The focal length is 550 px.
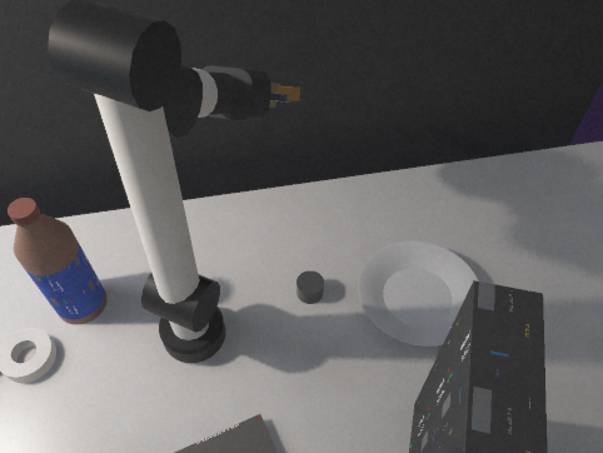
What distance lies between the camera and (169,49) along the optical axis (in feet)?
1.322

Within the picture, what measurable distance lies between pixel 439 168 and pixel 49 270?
0.610 m

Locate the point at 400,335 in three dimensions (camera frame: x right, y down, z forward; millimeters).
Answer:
(128, 141, 705)

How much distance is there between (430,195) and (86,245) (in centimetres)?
53.5

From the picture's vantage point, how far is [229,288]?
2.523 ft

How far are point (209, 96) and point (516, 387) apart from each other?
381mm

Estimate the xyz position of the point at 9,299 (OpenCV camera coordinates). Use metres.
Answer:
(-0.410, 0.103, 0.756)

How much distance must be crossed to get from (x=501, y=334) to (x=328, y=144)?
582mm

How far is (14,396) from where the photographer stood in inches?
26.38

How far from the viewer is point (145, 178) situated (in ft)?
1.527

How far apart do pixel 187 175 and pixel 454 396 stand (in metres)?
0.637

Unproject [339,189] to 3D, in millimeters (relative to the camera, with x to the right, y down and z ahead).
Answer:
(61, -59, 884)

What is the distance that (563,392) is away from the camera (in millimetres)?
678

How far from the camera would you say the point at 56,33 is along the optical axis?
381mm

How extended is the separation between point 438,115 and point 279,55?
30.7 cm

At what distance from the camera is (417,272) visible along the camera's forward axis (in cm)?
78.2

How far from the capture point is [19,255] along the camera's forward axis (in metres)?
0.621

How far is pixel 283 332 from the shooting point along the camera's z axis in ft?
2.385
